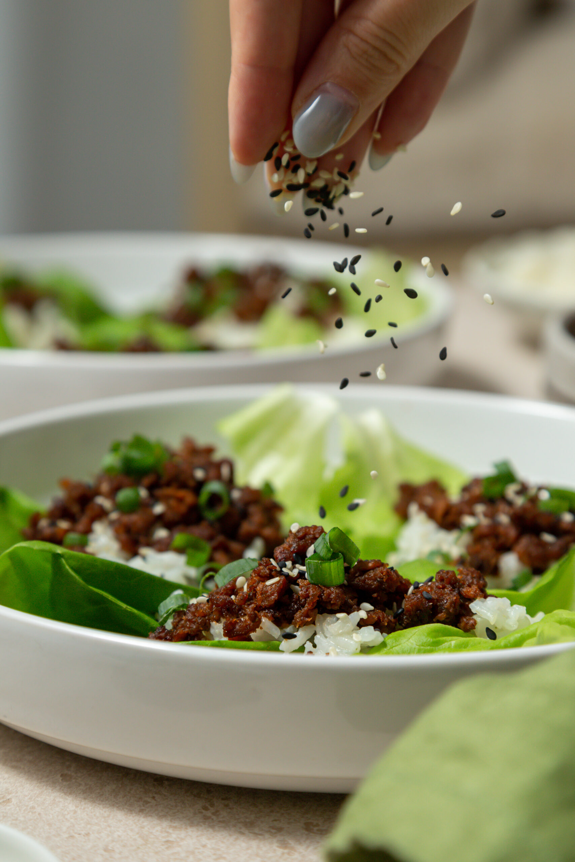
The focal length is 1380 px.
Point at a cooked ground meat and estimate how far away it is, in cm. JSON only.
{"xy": [315, 599], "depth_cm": 36.1}
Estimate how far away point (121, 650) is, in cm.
32.2
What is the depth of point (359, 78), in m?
0.390
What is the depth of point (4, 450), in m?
0.487
